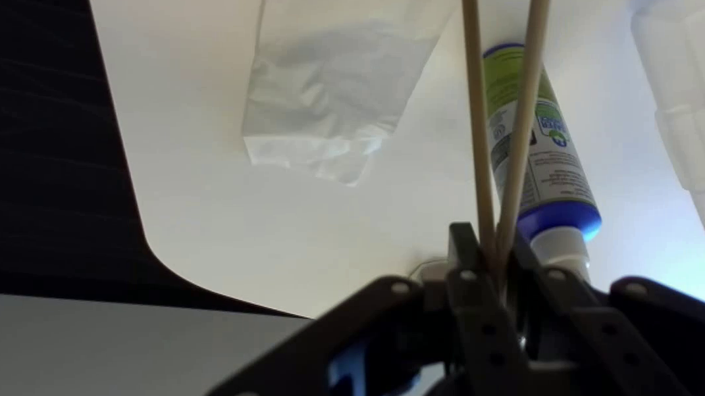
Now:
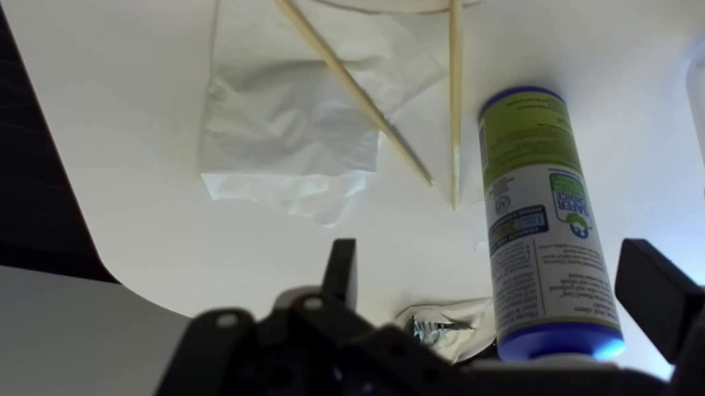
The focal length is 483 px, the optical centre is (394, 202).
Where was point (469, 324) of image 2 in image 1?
hidden
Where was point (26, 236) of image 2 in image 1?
[25, 265]
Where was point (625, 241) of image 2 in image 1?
moved
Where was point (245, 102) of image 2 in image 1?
[285, 74]
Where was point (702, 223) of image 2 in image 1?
[662, 155]
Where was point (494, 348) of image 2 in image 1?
hidden
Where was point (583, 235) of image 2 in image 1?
[563, 144]
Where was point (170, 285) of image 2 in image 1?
[205, 263]
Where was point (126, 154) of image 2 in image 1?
[179, 132]
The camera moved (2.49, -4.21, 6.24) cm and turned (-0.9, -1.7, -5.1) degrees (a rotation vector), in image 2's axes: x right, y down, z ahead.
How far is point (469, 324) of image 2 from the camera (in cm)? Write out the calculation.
Same point in image 1: hidden, so can't triangulate
Depth by eye ≈ 53.1 cm
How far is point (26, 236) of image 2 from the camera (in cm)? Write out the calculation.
Same point in image 1: (25, 265)
Lens distortion: small
Without the rotation = (25, 265) rotated by (0.9, 1.7, 5.1) degrees = (44, 224)
Shift in x = 44 - 26 = 18 px
Pixels from centre = 44 - 394 = -350 px
Depth = (focal length · move right - pixels from centre · move ahead) / shift = (483 · 2.49 - (-350) · 6.24) / 18 = (1202.67 - (-2184)) / 18 = 3386.67 / 18 = 188.1 cm
